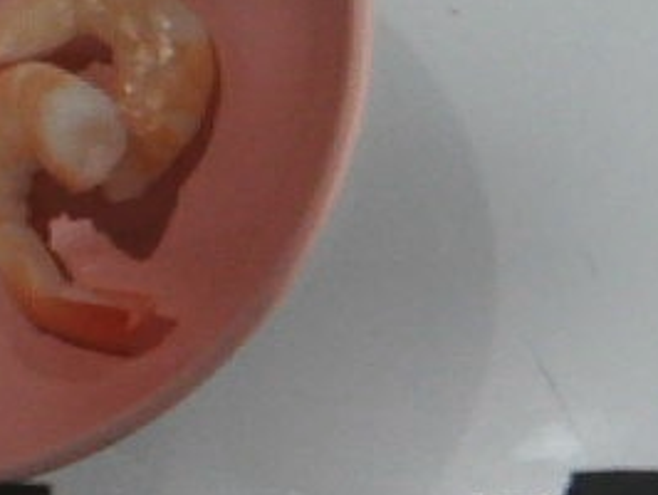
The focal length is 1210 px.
In this image, the depth of the point at (622, 345) is roughly 228 millimeters.
The z-distance from the camera to the point at (565, 476) is 228 millimeters.
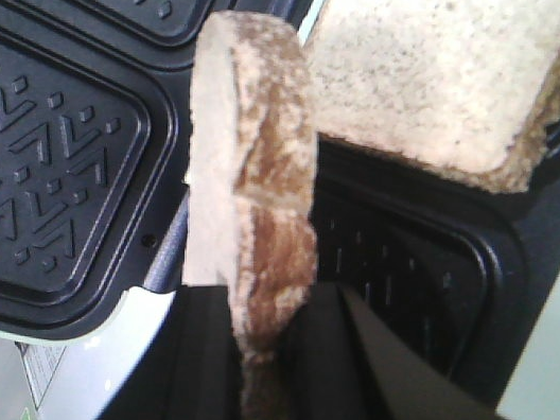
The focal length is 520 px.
In this image, the depth of the point at (502, 119) is roughly 133 millimeters.
The z-distance from the camera to the point at (313, 247) is 106 millimeters.
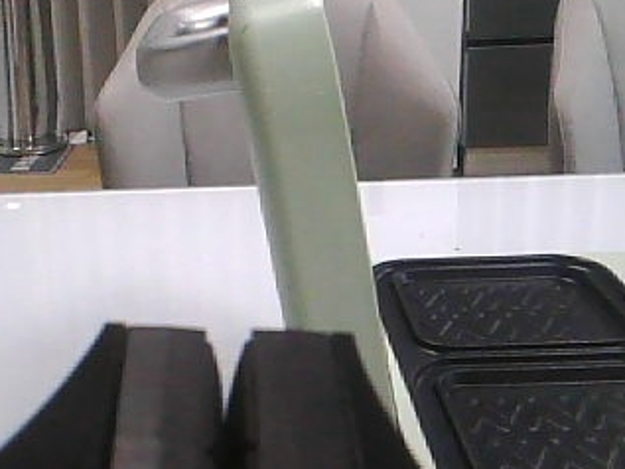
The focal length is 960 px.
In this image, the depth of the point at (280, 335) is roughly 111 millimeters.
The z-distance from the camera to the point at (206, 60) is 342 millimeters.
